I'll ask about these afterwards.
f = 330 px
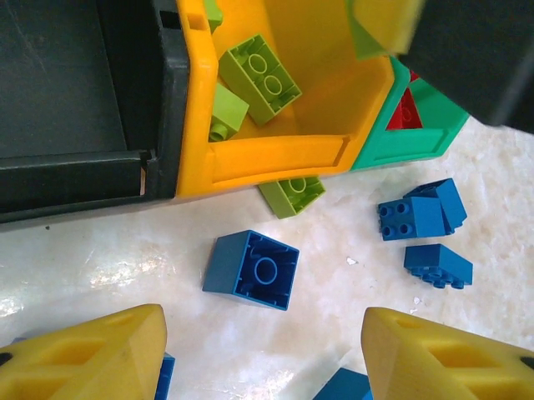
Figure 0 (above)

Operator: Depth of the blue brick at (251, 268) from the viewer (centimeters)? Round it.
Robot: 17
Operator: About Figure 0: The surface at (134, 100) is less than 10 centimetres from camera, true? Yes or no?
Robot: no
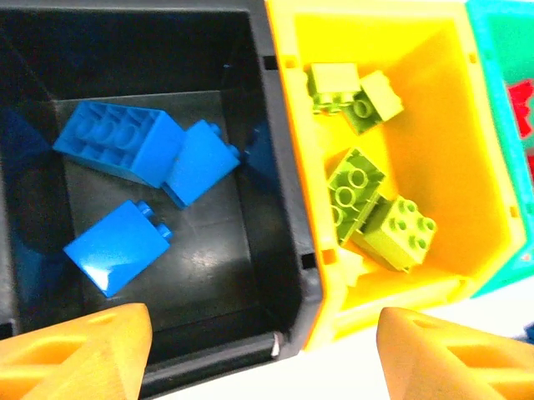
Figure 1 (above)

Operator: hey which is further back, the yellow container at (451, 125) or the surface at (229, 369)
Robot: yellow container at (451, 125)
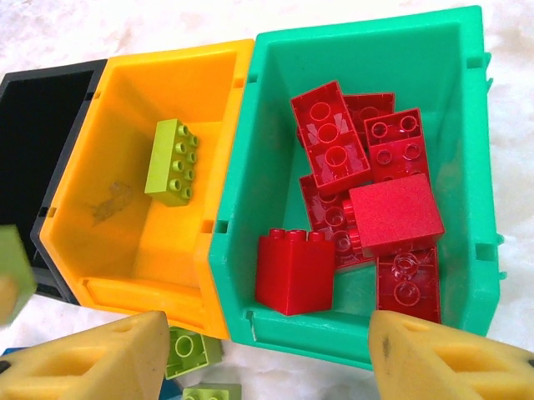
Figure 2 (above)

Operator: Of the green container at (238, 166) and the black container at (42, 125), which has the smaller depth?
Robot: green container
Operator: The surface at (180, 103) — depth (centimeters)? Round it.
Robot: 27
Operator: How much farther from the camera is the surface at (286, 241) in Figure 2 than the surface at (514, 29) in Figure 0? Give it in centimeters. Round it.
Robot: 9
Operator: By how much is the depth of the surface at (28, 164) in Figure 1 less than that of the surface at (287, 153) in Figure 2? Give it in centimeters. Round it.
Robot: 10
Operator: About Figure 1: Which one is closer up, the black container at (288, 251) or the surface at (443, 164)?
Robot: black container at (288, 251)
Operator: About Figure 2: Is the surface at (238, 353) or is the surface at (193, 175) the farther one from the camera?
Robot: surface at (193, 175)
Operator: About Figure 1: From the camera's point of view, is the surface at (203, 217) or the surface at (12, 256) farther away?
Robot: surface at (203, 217)
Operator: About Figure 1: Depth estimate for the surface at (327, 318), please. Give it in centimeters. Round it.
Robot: 15
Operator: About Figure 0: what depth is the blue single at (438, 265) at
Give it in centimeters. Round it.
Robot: 25
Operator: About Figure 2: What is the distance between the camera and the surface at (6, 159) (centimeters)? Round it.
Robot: 28
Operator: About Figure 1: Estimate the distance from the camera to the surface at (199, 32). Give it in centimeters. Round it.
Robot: 15
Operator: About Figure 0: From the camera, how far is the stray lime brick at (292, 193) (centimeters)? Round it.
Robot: 21
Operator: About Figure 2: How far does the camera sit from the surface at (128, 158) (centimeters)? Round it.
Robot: 25
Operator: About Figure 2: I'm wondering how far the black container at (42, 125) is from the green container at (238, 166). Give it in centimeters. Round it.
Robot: 25
